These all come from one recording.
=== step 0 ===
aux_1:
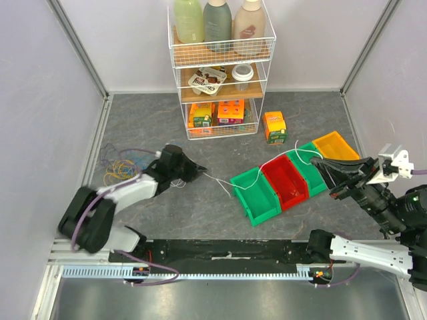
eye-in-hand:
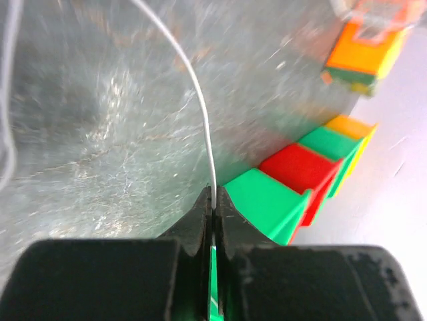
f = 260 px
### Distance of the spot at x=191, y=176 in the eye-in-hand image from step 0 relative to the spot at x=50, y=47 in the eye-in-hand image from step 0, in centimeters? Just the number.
15.0

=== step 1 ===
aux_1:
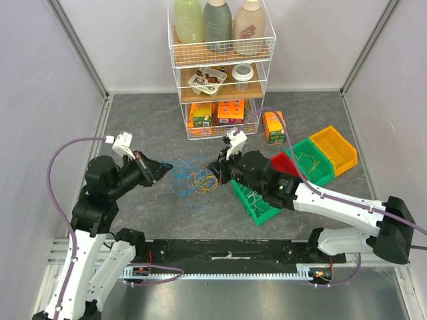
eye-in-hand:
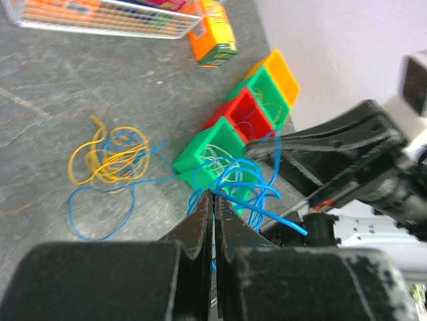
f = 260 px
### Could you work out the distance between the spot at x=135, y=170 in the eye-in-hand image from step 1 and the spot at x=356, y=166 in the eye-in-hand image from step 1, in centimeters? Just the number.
32.1

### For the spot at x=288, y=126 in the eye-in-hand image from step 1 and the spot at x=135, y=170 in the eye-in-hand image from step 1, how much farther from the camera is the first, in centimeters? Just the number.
42.1

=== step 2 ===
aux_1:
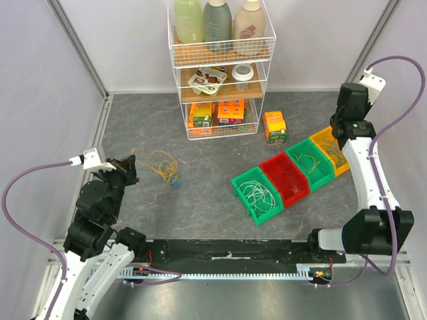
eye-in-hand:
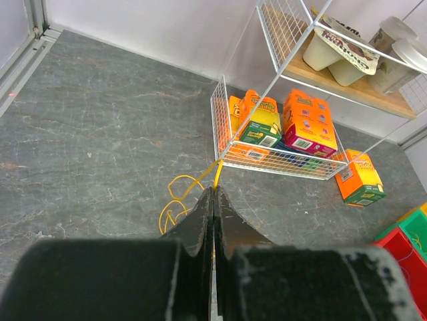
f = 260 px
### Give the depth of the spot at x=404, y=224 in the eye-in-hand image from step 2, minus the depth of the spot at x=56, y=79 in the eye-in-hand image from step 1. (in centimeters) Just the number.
18.3

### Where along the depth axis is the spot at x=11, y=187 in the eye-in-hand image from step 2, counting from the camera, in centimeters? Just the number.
38.0

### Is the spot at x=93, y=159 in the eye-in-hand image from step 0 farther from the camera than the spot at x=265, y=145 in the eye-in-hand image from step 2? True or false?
False

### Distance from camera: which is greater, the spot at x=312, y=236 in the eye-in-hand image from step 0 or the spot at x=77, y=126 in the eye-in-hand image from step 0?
spot at x=312, y=236 in the eye-in-hand image from step 0

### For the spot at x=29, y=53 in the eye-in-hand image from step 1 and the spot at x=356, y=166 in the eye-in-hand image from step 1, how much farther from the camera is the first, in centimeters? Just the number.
12.4

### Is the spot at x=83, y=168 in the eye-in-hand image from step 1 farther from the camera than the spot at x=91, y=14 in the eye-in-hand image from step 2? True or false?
False

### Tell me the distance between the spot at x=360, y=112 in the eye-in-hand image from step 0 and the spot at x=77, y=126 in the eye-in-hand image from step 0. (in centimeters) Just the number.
75.5

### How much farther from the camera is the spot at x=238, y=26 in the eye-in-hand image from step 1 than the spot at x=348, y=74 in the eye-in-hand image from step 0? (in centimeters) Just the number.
41.0

